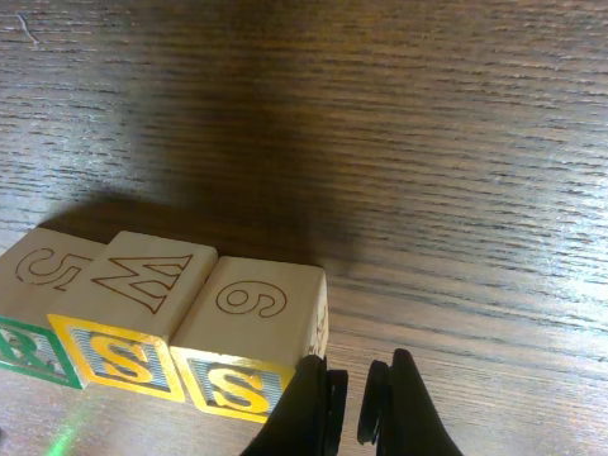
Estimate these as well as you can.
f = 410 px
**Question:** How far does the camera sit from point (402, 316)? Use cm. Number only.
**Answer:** 11.5

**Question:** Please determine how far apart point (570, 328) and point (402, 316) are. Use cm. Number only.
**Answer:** 4.4

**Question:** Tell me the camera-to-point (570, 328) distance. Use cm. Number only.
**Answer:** 10.3

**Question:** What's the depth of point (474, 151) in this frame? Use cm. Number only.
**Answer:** 8.0

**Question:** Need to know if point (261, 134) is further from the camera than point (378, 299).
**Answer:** no

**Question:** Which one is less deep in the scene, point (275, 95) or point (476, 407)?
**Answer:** point (275, 95)

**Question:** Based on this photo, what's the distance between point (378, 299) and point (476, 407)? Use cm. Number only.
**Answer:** 5.9

